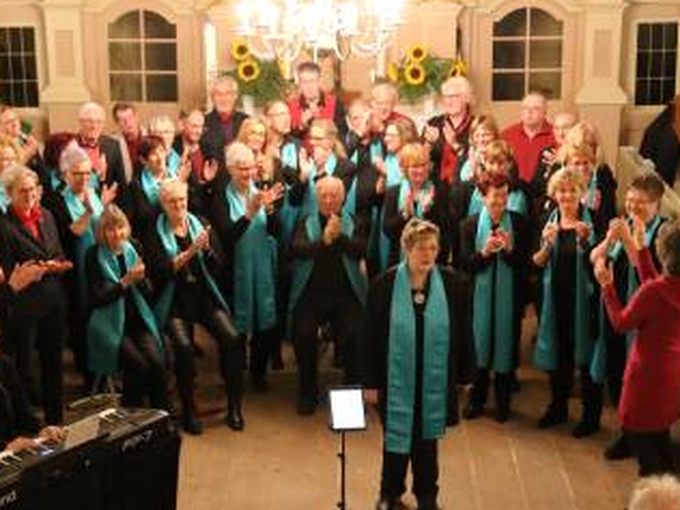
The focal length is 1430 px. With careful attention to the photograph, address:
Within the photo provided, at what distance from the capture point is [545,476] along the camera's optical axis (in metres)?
7.36

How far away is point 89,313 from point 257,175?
4.49 ft

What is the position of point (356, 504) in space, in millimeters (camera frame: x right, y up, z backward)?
(80, -1237, -7053)

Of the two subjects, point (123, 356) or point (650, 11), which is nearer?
point (123, 356)

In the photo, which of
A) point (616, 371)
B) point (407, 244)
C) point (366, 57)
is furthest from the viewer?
point (366, 57)

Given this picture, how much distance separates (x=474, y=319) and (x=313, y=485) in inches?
54.7

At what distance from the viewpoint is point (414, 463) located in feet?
22.5

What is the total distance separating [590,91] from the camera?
12499 millimetres

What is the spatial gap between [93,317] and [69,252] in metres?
0.83

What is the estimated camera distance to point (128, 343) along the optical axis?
7.68 metres

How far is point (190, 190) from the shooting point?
8721mm

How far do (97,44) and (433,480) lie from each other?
699cm

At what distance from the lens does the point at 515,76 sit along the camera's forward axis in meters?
12.7

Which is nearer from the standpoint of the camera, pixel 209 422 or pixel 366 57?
pixel 209 422

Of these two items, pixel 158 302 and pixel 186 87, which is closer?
pixel 158 302

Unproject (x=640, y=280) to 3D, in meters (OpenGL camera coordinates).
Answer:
(1.54, -0.13, -7.40)

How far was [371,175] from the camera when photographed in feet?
28.4

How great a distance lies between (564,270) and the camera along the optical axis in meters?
7.83

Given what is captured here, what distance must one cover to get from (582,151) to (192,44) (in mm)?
5537

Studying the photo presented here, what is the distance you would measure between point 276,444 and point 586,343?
5.86ft

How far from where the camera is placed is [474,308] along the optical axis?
26.1ft

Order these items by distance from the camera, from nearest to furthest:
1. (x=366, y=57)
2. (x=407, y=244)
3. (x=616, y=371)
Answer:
1. (x=407, y=244)
2. (x=616, y=371)
3. (x=366, y=57)

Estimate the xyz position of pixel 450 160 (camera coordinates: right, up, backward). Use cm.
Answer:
(73, 62, -955)
